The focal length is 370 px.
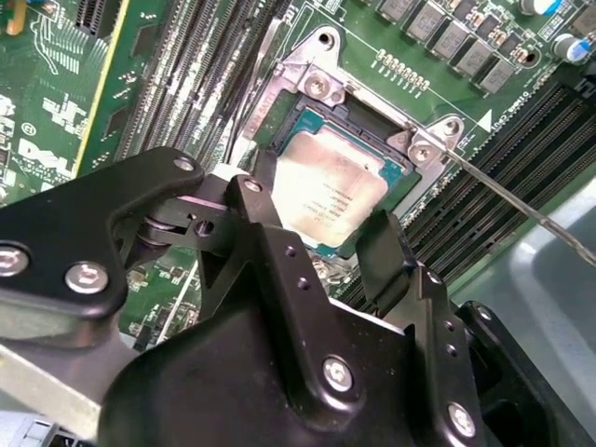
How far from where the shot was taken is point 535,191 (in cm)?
14.9

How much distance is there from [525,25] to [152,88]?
0.128 metres

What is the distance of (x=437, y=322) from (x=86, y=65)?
0.473ft

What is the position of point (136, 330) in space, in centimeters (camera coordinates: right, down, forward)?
(-9.3, 6.4, 21.3)

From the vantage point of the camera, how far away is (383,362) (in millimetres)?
82

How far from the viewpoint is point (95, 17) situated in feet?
0.373

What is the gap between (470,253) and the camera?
0.169 m

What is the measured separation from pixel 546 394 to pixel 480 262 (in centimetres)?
8.5

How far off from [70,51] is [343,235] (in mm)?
124

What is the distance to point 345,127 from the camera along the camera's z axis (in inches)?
5.35

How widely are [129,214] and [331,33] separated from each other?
87 mm

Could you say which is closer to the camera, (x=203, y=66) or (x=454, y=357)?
(x=454, y=357)

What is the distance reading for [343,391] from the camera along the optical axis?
0.062 m

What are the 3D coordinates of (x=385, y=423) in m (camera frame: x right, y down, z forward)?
(0.017, 0.038, 0.069)

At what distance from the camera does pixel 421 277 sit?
116 millimetres

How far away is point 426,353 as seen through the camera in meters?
0.085

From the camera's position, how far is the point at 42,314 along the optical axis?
0.187ft

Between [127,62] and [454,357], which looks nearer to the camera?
[454,357]

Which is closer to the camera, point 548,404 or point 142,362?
point 142,362

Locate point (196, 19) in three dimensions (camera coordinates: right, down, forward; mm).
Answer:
(-33, -66, 120)

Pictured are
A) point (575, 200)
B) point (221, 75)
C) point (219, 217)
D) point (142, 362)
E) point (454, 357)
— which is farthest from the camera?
point (575, 200)

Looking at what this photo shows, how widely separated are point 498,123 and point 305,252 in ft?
0.321

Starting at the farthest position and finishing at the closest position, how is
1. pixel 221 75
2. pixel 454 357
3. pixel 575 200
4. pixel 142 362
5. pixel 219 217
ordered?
pixel 575 200 → pixel 221 75 → pixel 219 217 → pixel 454 357 → pixel 142 362
